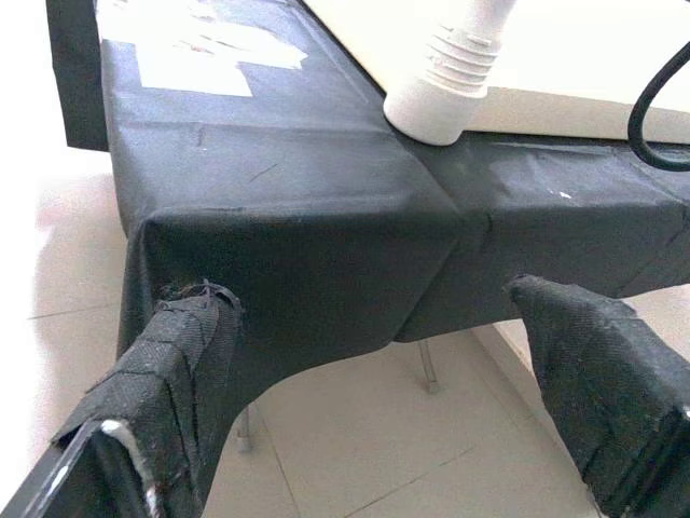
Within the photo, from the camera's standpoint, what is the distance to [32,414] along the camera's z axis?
2.342ft

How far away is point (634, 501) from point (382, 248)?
0.149 meters

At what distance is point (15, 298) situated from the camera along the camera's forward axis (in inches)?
32.65

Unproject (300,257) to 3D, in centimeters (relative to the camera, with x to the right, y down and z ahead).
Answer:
(-2.0, -0.1, 18.7)

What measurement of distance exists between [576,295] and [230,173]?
143 millimetres

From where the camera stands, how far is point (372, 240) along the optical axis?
0.659ft

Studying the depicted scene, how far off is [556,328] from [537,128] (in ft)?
0.906

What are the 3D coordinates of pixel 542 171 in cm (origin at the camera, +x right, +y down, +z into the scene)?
(13.0, -5.8, 29.0)

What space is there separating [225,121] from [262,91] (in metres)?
0.044

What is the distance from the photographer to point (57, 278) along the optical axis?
0.884 meters

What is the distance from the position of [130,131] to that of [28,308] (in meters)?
0.837

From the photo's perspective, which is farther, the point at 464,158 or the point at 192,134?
the point at 464,158

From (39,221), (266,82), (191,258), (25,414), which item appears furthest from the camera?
(39,221)

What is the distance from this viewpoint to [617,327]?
2.91 inches

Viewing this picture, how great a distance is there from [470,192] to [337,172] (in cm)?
7.7

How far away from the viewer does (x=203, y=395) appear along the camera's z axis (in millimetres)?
77

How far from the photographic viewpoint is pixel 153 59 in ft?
0.745

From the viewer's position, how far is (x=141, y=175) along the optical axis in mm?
167

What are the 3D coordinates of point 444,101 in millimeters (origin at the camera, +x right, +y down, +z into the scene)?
(54, -87, 241)

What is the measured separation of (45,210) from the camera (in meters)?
0.985

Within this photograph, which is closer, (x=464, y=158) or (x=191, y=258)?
(x=191, y=258)

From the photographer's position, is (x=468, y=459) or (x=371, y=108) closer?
(x=371, y=108)

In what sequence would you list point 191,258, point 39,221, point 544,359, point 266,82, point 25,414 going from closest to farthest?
point 544,359
point 191,258
point 266,82
point 25,414
point 39,221
